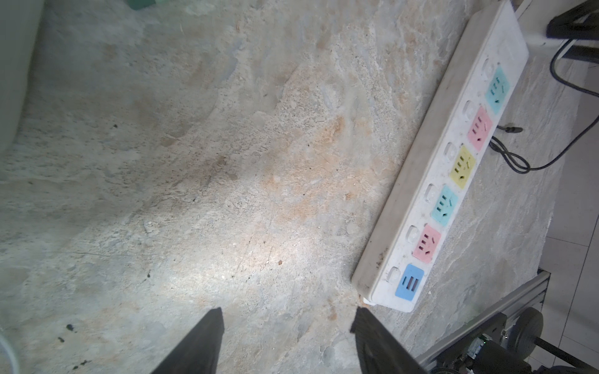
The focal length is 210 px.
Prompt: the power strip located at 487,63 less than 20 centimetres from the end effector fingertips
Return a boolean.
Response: false

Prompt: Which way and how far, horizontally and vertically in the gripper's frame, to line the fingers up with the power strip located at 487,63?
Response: right: 20.1 centimetres / up: 10.5 centimetres

